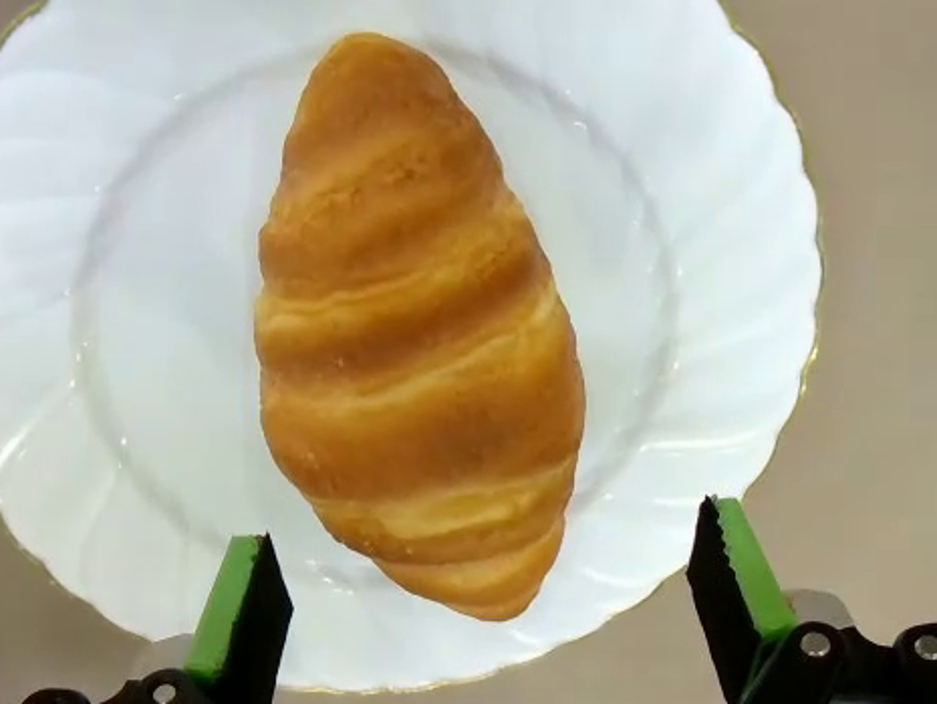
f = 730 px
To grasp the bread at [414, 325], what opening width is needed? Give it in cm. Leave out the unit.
7
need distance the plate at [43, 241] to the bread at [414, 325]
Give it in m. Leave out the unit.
0.09
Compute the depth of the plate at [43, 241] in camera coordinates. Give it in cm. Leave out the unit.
15
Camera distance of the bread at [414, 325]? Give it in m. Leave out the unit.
0.13
